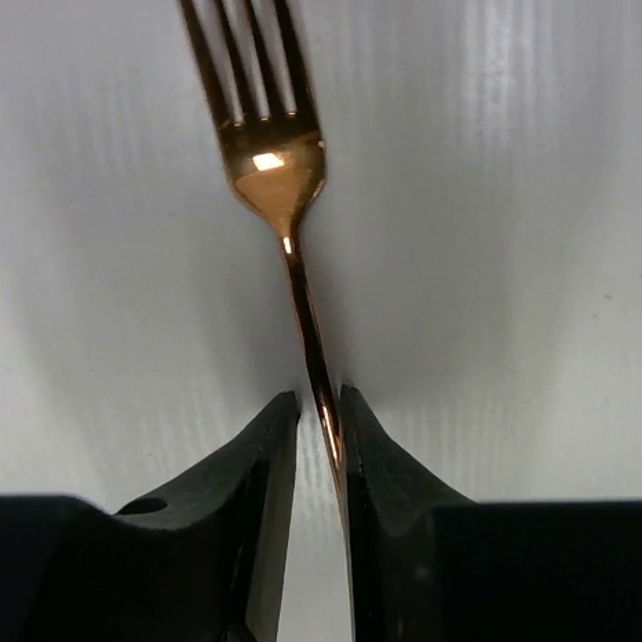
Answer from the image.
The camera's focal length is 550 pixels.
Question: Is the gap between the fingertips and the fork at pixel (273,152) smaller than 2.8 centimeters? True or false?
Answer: False.

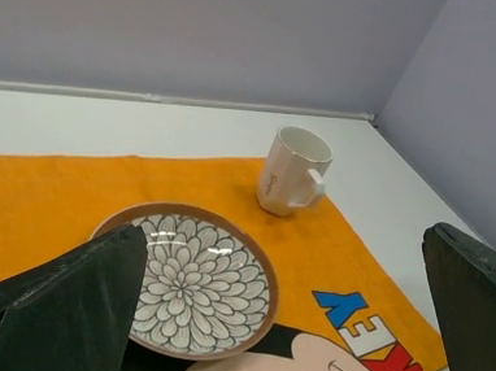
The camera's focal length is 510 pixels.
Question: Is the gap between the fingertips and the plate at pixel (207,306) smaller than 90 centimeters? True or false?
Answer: True.

